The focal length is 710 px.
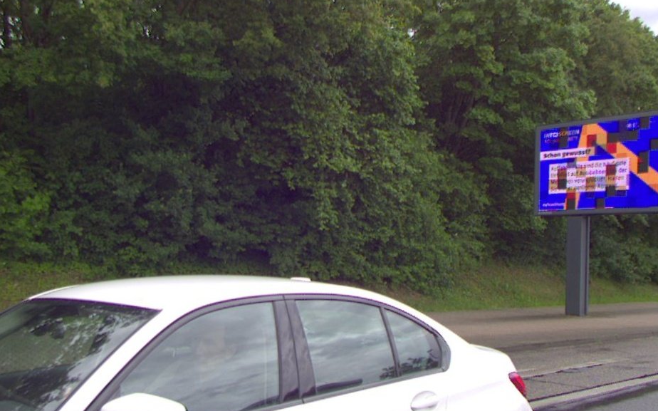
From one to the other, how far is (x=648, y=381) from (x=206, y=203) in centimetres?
1108

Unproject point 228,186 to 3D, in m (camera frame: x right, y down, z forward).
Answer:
(-2.67, -0.48, 18.45)

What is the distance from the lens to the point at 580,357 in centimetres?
1268

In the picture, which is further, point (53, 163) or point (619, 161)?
point (619, 161)

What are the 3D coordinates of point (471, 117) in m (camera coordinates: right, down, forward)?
(5.56, -3.31, 29.16)

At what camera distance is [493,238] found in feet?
95.1

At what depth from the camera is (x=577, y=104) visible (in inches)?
1074

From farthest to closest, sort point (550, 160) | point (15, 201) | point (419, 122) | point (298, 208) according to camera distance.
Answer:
point (419, 122)
point (550, 160)
point (298, 208)
point (15, 201)

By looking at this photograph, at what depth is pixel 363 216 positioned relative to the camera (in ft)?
75.1

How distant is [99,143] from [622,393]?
1296 centimetres

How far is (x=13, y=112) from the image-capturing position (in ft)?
57.7

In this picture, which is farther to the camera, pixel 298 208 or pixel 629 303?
pixel 629 303

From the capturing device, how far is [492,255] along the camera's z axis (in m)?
30.3

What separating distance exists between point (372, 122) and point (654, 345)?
8980mm

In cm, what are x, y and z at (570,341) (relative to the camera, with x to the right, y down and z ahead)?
(494, 273, 1510)

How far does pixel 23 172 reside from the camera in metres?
16.7

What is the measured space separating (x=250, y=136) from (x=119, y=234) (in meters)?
4.11

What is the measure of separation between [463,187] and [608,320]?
7655mm

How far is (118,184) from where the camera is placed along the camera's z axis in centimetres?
1637

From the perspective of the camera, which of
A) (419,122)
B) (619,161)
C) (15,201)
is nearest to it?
(15,201)

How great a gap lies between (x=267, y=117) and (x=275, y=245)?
374 centimetres

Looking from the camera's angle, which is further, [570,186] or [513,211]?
[513,211]

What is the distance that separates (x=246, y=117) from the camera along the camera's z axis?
18609 mm
